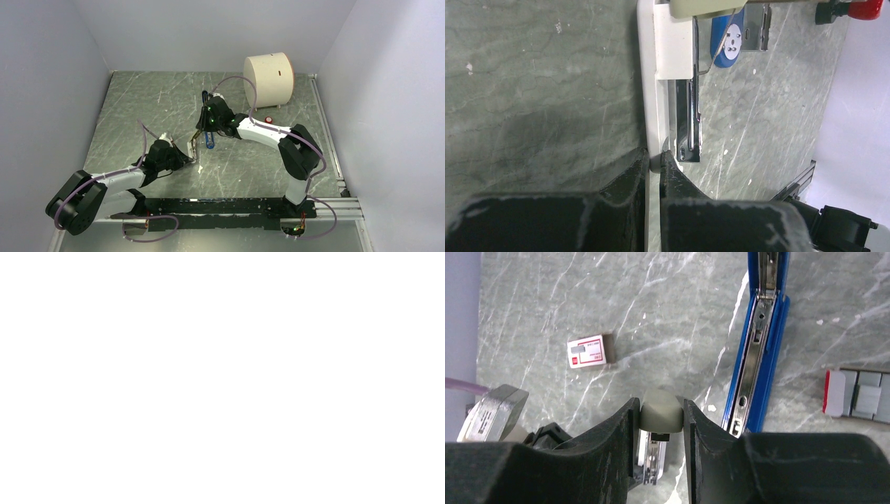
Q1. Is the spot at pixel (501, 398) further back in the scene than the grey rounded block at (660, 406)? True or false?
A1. True

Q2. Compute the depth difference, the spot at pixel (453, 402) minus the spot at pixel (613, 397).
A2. The range offset of the spot at pixel (453, 402) beyond the spot at pixel (613, 397) is 0.197 meters.

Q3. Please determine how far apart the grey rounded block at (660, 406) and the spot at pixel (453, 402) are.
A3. The straight-line distance between the grey rounded block at (660, 406) and the spot at pixel (453, 402) is 0.602 meters.

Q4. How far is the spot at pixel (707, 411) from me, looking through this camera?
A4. The spot at pixel (707, 411) sits 0.238 meters from the camera.

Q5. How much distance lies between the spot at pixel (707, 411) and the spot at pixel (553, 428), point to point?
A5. Measured in 3D, the distance from the spot at pixel (707, 411) to the spot at pixel (553, 428) is 0.163 meters.

